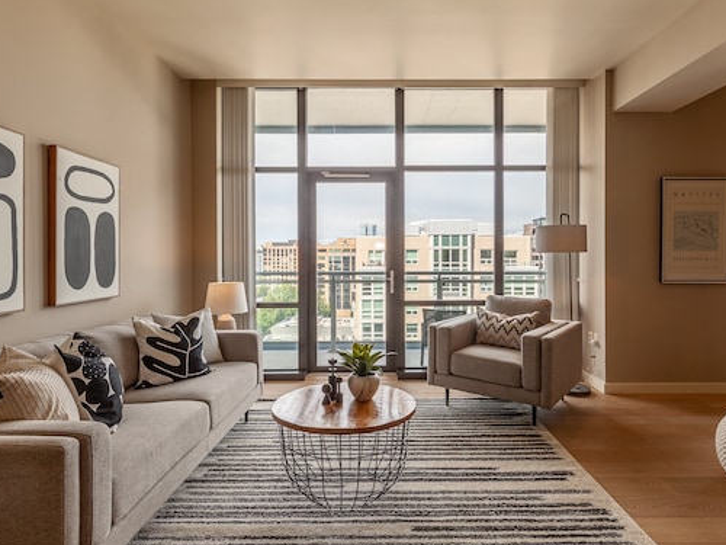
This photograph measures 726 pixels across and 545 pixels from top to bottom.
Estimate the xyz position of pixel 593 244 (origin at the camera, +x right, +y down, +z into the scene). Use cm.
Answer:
(209, -26, 458)

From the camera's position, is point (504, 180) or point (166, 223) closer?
point (166, 223)

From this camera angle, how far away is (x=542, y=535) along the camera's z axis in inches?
86.6

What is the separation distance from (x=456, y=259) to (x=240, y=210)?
85.1 inches

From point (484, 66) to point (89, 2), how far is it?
2.99 meters

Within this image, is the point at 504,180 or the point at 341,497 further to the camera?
the point at 504,180

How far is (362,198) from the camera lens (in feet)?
15.9

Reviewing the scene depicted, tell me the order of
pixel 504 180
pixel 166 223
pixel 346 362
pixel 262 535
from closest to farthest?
pixel 262 535 < pixel 346 362 < pixel 166 223 < pixel 504 180

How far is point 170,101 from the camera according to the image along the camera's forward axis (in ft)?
13.5

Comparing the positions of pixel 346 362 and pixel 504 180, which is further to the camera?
pixel 504 180

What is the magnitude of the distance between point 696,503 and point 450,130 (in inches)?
139

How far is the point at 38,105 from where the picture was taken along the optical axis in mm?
2467

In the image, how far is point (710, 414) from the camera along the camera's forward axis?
383 cm

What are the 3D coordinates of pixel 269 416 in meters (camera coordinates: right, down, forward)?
(-0.70, 1.07, 3.67)

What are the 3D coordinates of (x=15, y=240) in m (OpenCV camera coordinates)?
(-1.68, -0.15, 2.28)

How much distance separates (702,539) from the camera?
7.26ft

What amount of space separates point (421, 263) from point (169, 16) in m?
3.01

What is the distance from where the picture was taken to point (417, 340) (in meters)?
4.93

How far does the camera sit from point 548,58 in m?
4.06

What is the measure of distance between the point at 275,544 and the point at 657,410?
3.21m

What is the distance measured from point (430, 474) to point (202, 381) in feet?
4.63

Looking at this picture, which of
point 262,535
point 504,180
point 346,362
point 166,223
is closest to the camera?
point 262,535

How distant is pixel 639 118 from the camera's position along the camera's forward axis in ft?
14.2
